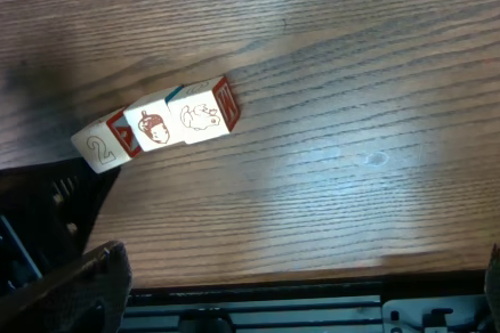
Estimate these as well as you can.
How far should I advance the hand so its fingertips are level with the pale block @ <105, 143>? About 5.5 inches
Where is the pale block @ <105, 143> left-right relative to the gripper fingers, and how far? 5.1 inches left
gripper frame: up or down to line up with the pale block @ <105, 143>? Down
